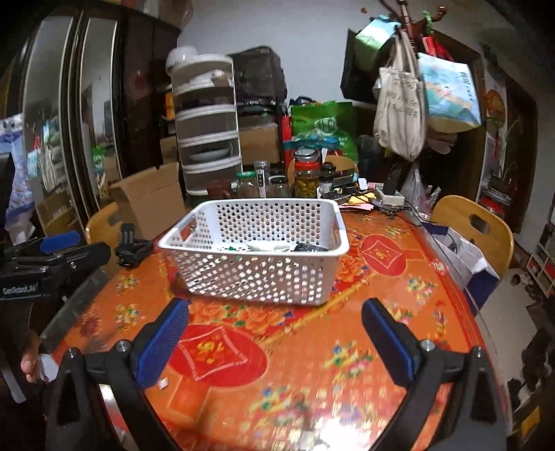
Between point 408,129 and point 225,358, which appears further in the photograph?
point 408,129

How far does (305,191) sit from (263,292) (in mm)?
477

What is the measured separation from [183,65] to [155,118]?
730mm

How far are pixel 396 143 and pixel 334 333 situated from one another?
2.707ft

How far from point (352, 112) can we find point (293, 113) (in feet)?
1.146

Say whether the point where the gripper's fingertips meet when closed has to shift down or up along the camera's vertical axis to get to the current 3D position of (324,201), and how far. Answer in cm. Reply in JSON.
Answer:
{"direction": "up", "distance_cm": 11.6}

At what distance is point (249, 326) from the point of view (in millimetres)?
327

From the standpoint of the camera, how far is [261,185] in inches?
30.29

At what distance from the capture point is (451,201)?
0.580m

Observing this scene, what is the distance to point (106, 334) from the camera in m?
0.287

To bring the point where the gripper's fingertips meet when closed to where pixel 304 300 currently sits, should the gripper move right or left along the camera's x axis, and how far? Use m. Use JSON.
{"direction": "right", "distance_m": 0.046}

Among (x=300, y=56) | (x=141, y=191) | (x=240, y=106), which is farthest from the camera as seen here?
(x=300, y=56)

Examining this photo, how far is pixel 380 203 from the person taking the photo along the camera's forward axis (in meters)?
0.663

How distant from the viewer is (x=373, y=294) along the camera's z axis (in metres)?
0.361

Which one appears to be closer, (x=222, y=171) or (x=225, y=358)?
(x=225, y=358)

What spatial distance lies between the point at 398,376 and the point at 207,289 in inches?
13.52

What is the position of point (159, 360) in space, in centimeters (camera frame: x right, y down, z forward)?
(-5.2, 5.4, 7.3)

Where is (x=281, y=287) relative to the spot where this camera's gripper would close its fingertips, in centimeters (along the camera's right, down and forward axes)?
(0.9, 4.0, 19.4)

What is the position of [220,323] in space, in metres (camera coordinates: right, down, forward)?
(-0.093, 0.144, 0.333)

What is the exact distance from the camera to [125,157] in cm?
85.8

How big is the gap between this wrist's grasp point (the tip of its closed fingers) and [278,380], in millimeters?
191

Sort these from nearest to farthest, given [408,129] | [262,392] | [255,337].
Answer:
[262,392] → [255,337] → [408,129]

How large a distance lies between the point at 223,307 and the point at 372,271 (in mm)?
309

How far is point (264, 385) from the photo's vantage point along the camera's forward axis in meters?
0.236

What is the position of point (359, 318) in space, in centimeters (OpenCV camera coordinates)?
(14.0, 13.4, 31.8)

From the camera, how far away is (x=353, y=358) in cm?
25.7

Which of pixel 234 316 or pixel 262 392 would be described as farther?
pixel 234 316
